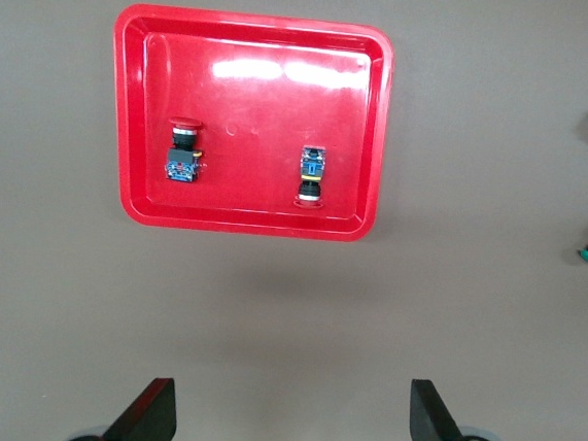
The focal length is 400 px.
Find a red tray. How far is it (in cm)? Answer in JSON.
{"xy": [276, 86], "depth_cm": 50.6}
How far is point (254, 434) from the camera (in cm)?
64.2
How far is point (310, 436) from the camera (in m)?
0.644
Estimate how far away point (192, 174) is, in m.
0.504
